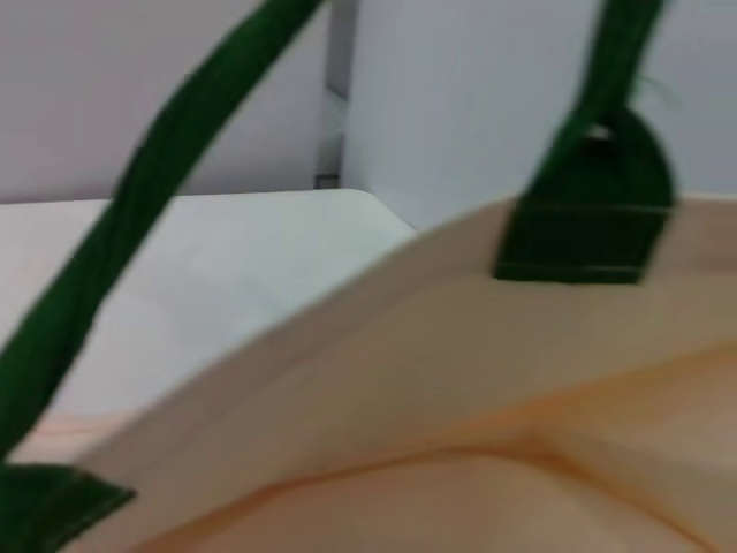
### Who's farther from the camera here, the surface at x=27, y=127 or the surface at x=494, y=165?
the surface at x=27, y=127

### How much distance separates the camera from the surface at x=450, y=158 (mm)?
642 millimeters

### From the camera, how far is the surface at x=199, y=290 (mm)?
559 millimeters

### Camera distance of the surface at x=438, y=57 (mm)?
650 millimeters

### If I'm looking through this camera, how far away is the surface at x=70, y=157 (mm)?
725 millimeters

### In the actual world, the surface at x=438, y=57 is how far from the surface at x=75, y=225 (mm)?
371 millimeters

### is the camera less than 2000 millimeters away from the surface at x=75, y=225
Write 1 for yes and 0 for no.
1

